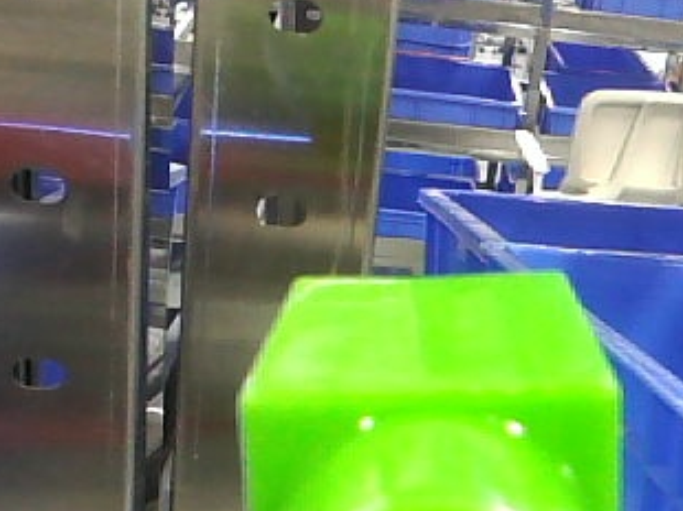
Give me the range from the camera to the spot at column 9, row 69. In cm, please. Round it. 24 cm.
Camera distance of the spot at column 272, row 186, in cm? Round it. Roughly 28 cm from the viewpoint.
Kindly provide the distance between the green block @ column 428, row 487 and the spot at column 384, row 294. In cm, please. Round it. 3 cm or so.
